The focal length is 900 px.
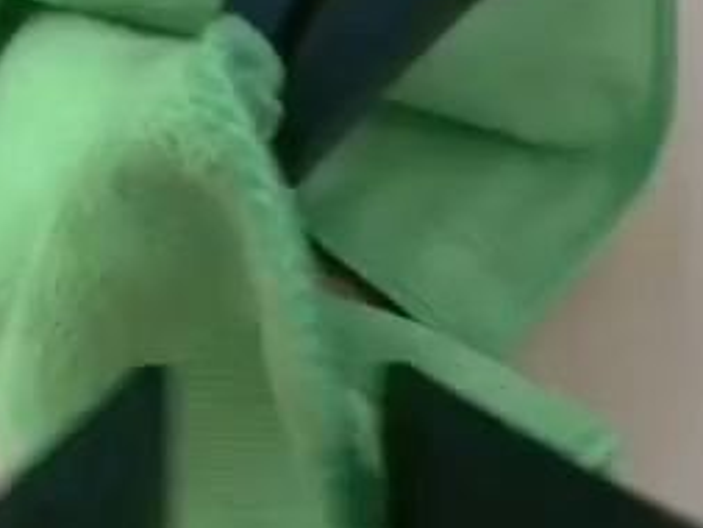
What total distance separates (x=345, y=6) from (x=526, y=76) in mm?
114

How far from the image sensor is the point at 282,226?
0.102 meters

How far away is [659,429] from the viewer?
204 millimetres

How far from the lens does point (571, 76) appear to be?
0.695ft

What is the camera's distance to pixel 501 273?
0.216m

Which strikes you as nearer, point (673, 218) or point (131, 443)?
point (131, 443)

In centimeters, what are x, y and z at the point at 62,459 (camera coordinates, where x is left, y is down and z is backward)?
(2.5, 1.7, -7.5)

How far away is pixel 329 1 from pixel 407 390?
4.6 centimetres

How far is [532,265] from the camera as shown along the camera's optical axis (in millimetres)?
217

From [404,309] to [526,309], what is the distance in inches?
1.07

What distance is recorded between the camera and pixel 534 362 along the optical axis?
0.691 feet

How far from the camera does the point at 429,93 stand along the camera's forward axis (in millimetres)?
217

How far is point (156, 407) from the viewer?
0.298ft

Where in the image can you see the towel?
(245, 62)

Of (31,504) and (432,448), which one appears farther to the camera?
(432,448)

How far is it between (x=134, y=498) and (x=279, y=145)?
4.9 centimetres

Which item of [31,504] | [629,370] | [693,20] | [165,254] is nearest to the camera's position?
[31,504]

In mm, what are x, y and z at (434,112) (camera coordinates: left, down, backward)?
(-19, -37, -226)
